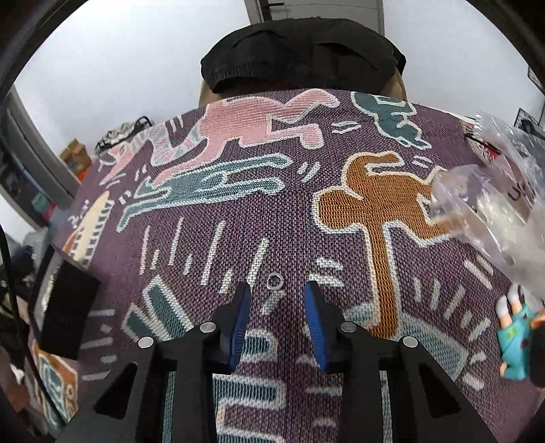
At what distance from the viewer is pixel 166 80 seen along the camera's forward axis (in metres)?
1.097

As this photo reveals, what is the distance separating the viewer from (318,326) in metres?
0.083

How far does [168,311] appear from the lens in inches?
5.95

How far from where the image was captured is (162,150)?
0.986 feet

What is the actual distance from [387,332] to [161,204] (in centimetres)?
25.7

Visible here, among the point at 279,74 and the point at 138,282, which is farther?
the point at 279,74

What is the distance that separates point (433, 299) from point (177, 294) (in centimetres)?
20.4

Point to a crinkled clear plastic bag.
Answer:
[504,204]

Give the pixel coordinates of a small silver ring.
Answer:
(276,282)

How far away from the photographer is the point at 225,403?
10.7 centimetres

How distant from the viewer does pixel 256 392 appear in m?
0.111

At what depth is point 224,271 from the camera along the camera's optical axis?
0.163 metres

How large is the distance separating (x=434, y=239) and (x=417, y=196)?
48mm

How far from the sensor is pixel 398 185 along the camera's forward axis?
17.6 centimetres

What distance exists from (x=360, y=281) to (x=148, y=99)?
6.190ft

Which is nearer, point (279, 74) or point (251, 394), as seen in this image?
point (251, 394)

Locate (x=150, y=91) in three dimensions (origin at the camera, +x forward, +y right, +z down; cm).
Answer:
(114.0, -98.0, -112.6)

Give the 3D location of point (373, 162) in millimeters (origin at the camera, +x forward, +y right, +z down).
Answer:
(198, 104, -77)

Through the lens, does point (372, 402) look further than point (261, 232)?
No
